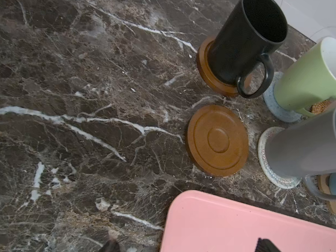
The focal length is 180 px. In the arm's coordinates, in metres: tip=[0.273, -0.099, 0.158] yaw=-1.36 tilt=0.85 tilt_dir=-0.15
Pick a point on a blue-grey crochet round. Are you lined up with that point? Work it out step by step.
Blue-grey crochet round: pixel (273, 103)
Spot straight below the gripper: (143, 227)
Error right in the image: about 0.234 m
Error up in the image: about 0.204 m
Image right, in the arm's axes = (cos(yaw), sin(yaw)) = (cos(-1.36), sin(-1.36)) = (0.209, -0.978)
Image up, in the arm's axes = (-sin(yaw), cos(yaw)) = (0.978, 0.209)
Move = error right * image right + error up * image up = 0.234 * (0.209, -0.978) + 0.204 * (0.978, 0.209) = (0.248, -0.186) m
New position = tip + move = (0.273, -0.099) + (0.248, -0.186) = (0.521, -0.285) m
Length of the move = sqrt(0.248^2 + (-0.186)^2) = 0.310 m
Lined up (within 0.02 m)? 0.310 >= 0.02, so no
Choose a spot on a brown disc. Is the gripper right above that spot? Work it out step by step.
Brown disc: pixel (208, 74)
Spot straight below the gripper: (143, 227)
Error right in the image: about 0.089 m
Error up in the image: about 0.222 m
Image right, in the arm's axes = (cos(yaw), sin(yaw)) = (cos(-1.36), sin(-1.36)) = (0.209, -0.978)
Image up, in the arm's axes = (-sin(yaw), cos(yaw)) = (0.978, 0.209)
Move = error right * image right + error up * image up = 0.089 * (0.209, -0.978) + 0.222 * (0.978, 0.209) = (0.236, -0.041) m
New position = tip + move = (0.273, -0.099) + (0.236, -0.041) = (0.509, -0.140) m
Length of the move = sqrt(0.236^2 + (-0.041)^2) = 0.240 m
Lined up (within 0.02 m)? 0.240 >= 0.02, so no
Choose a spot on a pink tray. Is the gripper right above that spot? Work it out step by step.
Pink tray: pixel (240, 238)
Spot straight below the gripper: (143, 227)
Error right in the image: about 0.141 m
Error up in the image: about -0.019 m
Image right, in the arm's axes = (cos(yaw), sin(yaw)) = (cos(-1.36), sin(-1.36)) = (0.209, -0.978)
Image up, in the arm's axes = (-sin(yaw), cos(yaw)) = (0.978, 0.209)
Move = error right * image right + error up * image up = 0.141 * (0.209, -0.978) + (-0.019) * (0.978, 0.209) = (0.011, -0.142) m
New position = tip + move = (0.273, -0.099) + (0.011, -0.142) = (0.284, -0.241) m
Length of the move = sqrt(0.011^2 + (-0.142)^2) = 0.142 m
Lined up (within 0.02 m)? 0.142 >= 0.02, so no
